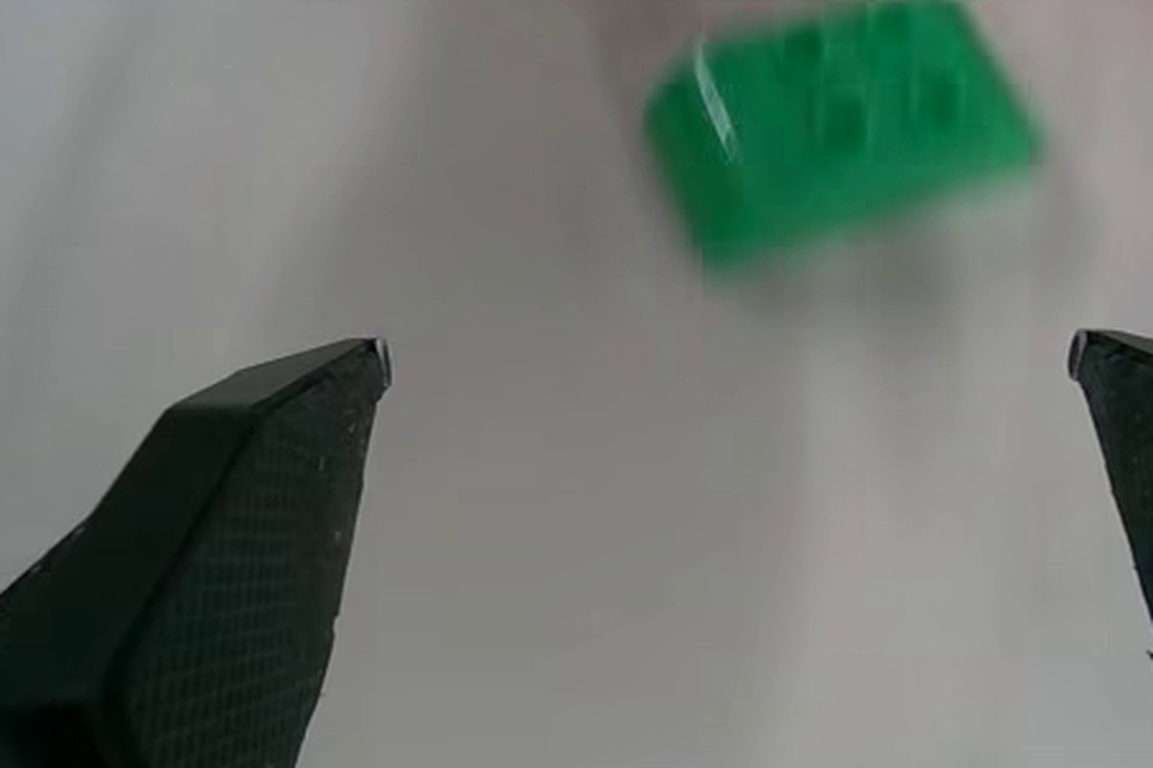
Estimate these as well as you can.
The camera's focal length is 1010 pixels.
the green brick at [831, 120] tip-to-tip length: 6.0 centimeters.
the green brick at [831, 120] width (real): 3.5 centimeters.
